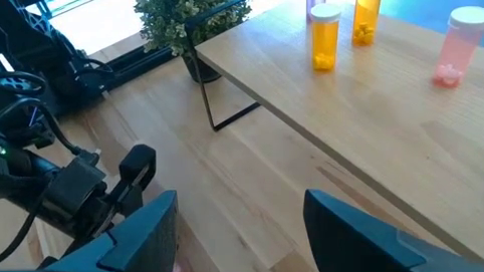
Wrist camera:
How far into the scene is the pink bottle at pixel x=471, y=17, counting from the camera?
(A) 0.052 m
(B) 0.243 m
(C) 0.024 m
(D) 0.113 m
(B)
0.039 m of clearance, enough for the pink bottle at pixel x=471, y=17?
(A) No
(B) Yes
(B)
